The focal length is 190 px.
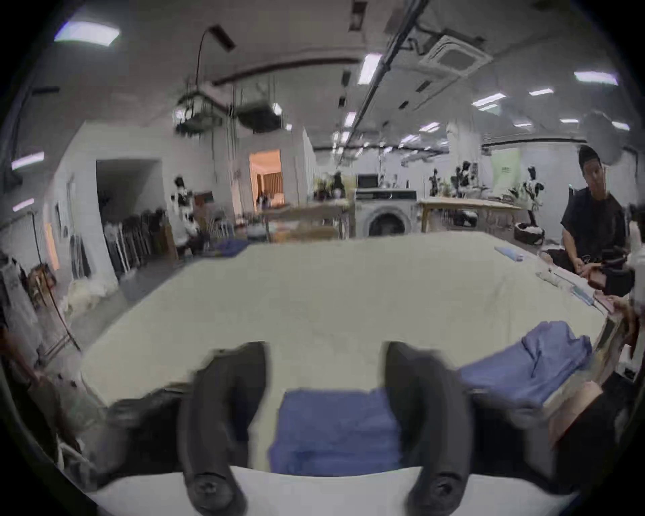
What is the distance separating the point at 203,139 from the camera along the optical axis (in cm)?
465.7

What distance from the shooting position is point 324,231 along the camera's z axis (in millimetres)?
2021

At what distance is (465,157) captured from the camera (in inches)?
185.47

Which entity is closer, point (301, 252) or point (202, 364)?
point (202, 364)

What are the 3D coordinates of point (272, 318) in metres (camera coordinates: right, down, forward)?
(-0.130, 0.153, 0.467)

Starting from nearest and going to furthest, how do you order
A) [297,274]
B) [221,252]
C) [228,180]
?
1. [297,274]
2. [221,252]
3. [228,180]

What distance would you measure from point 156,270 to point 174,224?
1651 millimetres

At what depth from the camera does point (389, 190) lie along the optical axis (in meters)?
1.53

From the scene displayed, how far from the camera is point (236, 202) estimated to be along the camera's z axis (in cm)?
574.9

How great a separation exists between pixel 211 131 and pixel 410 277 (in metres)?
6.98

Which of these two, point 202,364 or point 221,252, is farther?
point 221,252

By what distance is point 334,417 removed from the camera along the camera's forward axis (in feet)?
0.70

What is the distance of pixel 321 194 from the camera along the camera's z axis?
2878 millimetres

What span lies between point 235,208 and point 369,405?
6.49 meters

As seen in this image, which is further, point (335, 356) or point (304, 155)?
point (304, 155)

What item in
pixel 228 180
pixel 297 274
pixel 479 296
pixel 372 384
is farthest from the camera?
pixel 228 180

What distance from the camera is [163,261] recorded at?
309.6 centimetres

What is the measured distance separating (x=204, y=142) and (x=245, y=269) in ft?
21.06

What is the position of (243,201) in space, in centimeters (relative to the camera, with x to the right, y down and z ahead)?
(-274.6, -199.4, 607.2)

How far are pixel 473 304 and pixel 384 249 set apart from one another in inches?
21.81

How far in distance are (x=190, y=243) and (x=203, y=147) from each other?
3.89 m

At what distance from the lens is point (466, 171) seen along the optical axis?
3.29 metres

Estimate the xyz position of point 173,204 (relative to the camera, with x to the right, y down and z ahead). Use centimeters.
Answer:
(-277.3, -101.5, 276.2)
